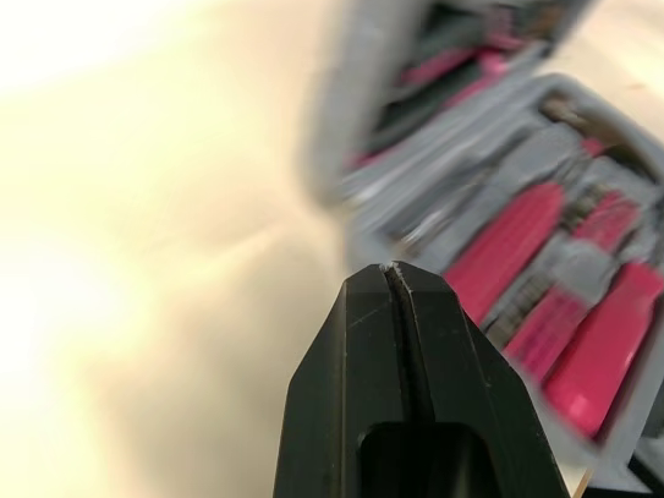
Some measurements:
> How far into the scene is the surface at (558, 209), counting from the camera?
223mm
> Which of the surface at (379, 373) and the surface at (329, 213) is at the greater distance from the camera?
the surface at (329, 213)
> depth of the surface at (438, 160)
218mm
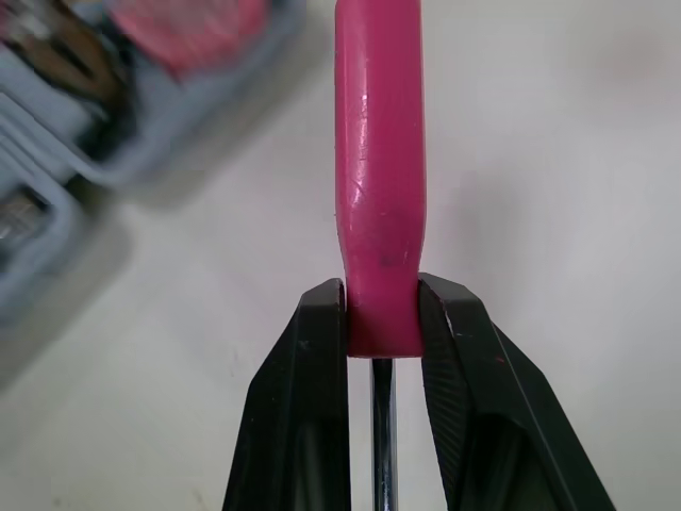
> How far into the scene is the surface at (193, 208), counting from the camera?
167mm
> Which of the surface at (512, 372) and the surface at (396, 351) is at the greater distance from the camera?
the surface at (396, 351)
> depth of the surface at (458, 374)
64mm
